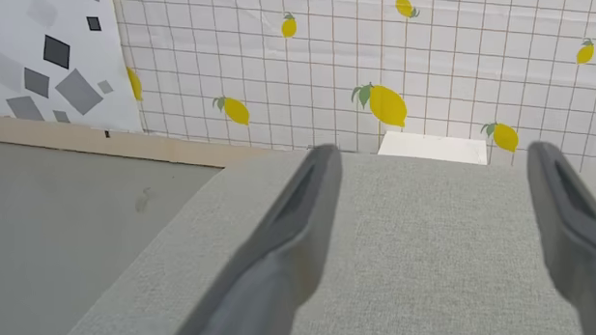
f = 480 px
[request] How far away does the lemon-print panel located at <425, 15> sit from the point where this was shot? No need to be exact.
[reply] 85 cm.
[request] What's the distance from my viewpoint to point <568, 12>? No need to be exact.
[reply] 76 cm.
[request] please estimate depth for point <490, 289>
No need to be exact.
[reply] 30 cm.
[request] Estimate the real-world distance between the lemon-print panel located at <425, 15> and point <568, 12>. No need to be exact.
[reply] 27 cm.
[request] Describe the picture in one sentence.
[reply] Two grey gripper fingers are open over a bare grey fabric-covered surface, with a white grid backdrop printed with yellow lemons behind it and a white sheet with grey squares at the upper left.
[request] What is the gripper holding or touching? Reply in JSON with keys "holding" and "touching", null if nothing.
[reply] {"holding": null, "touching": null}
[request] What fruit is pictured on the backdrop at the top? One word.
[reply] Lemon
